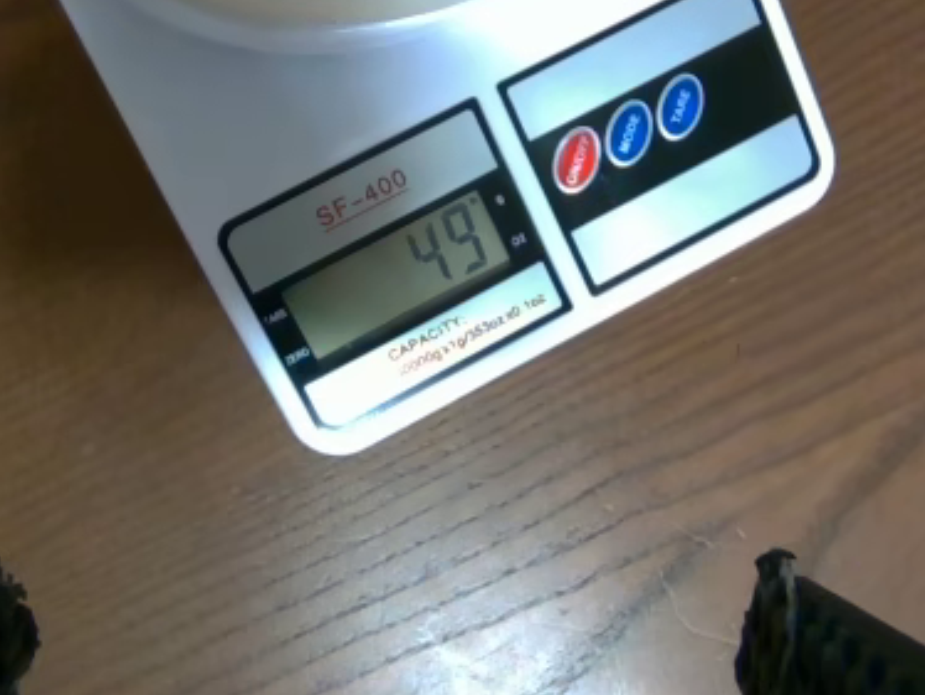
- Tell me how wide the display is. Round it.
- About 0.02 m across.
